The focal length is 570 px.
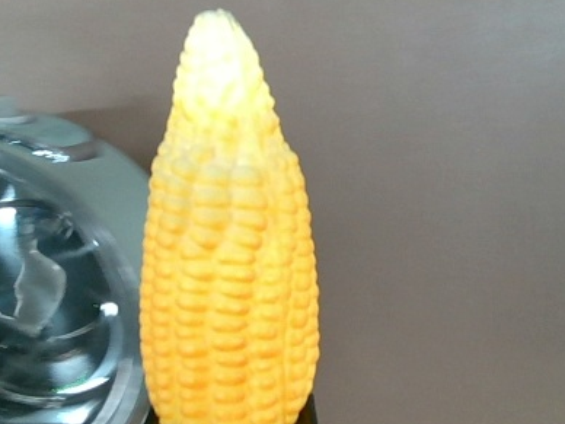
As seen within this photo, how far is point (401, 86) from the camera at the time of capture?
0.421m

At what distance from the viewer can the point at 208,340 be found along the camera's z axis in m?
0.122

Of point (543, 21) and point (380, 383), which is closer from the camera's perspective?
point (543, 21)

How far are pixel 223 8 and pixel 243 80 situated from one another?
1.047 ft

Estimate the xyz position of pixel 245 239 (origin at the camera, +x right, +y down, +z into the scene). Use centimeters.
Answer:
(-0.8, 0.6, 12.0)

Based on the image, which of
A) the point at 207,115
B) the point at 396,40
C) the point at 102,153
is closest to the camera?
the point at 207,115

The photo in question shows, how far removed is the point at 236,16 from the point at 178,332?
34.2cm

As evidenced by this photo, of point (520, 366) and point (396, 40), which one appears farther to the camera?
point (520, 366)

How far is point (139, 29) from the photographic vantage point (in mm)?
428

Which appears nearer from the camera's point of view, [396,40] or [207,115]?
[207,115]

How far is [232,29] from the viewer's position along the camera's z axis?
0.421 ft

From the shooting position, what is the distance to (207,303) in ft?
0.397

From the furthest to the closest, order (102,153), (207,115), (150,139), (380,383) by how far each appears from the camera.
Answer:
(380,383) → (150,139) → (102,153) → (207,115)

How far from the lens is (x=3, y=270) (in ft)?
1.319

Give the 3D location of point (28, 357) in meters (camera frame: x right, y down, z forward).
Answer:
(-0.190, 0.109, 0.414)

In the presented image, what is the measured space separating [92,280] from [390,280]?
229mm

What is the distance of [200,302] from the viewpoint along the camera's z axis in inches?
4.77

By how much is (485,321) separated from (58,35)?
1.330 feet

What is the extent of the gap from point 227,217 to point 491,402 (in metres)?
0.425

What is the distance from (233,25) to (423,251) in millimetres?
347

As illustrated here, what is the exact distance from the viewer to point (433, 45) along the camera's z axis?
0.412 meters

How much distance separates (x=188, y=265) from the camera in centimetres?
12.2

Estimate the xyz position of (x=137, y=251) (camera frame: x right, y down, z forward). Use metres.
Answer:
(-0.087, 0.024, 0.335)
